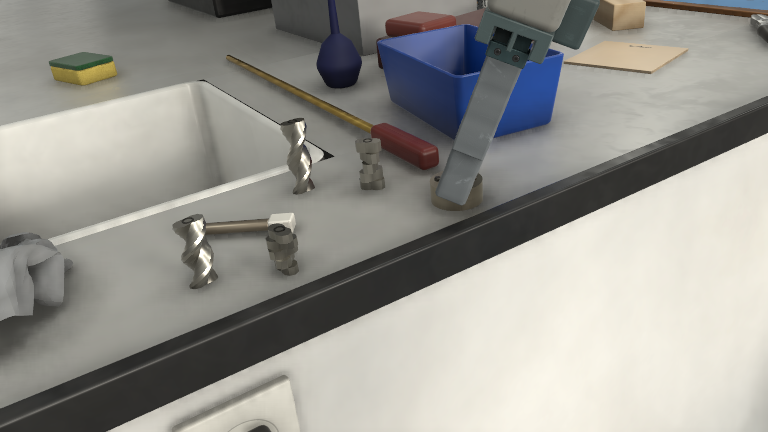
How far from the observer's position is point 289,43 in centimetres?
114.8

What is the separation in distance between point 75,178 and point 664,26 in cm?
91.0

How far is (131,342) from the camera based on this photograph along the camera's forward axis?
1.354ft

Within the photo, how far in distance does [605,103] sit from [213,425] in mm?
534

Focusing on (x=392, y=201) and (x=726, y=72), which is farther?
(x=726, y=72)

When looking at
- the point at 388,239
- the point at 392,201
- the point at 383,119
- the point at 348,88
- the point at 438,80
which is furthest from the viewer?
the point at 348,88

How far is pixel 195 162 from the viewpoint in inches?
39.60

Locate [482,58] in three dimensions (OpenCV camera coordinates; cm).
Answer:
(11.9, -19.0, 78.1)

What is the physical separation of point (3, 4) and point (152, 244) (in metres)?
1.94

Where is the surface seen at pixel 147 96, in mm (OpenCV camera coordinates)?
(-340, -172, 932)

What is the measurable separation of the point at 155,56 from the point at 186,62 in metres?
0.10

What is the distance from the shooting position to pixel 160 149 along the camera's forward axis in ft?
3.18

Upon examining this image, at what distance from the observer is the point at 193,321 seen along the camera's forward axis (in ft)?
1.40

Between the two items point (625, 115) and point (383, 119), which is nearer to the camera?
point (625, 115)

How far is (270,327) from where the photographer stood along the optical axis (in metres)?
0.42

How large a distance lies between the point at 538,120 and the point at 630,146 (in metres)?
0.10

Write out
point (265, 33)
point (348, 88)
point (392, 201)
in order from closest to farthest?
point (392, 201), point (348, 88), point (265, 33)

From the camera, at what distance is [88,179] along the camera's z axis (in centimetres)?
92.9

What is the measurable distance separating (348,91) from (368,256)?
425mm

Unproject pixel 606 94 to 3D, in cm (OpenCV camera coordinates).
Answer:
(25.7, -14.1, 74.9)

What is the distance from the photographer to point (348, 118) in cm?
72.0

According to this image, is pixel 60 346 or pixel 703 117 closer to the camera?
pixel 60 346

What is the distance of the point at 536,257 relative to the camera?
0.57m
